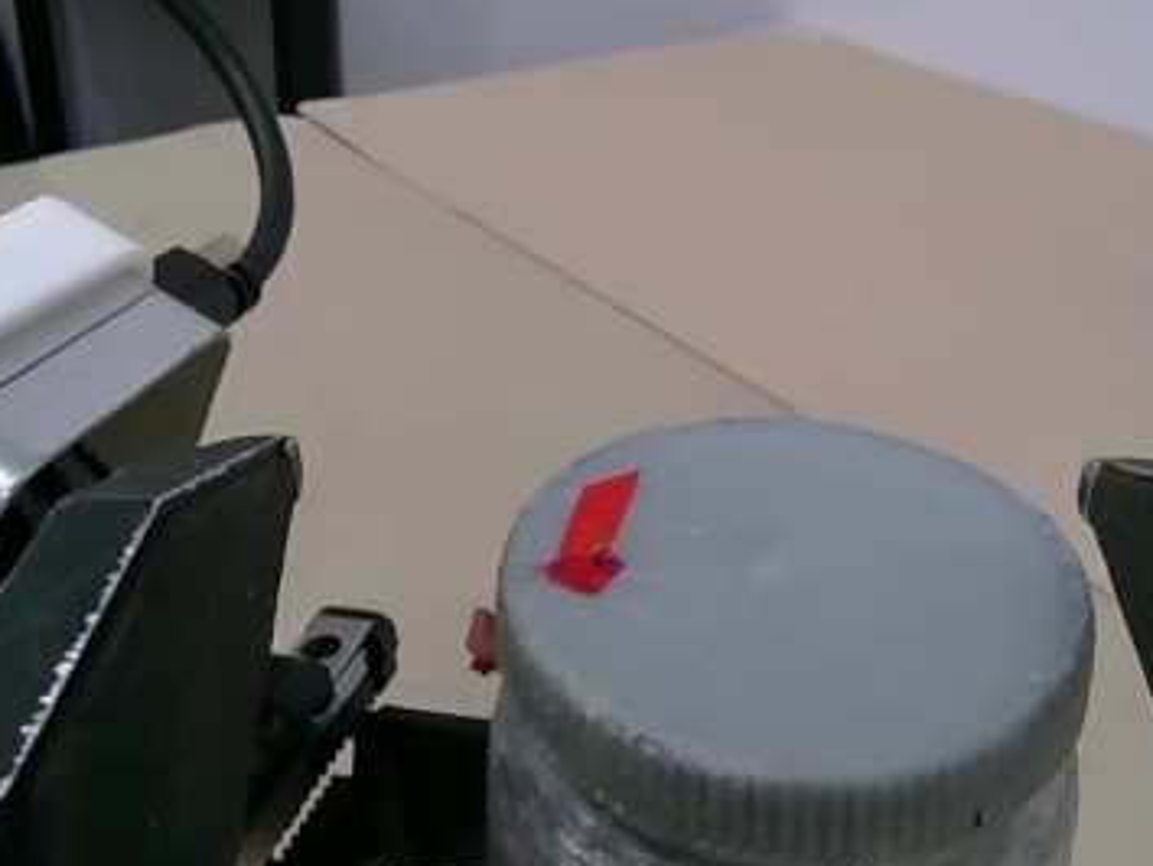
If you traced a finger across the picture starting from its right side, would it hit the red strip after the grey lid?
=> yes
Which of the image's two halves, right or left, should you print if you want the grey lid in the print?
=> right
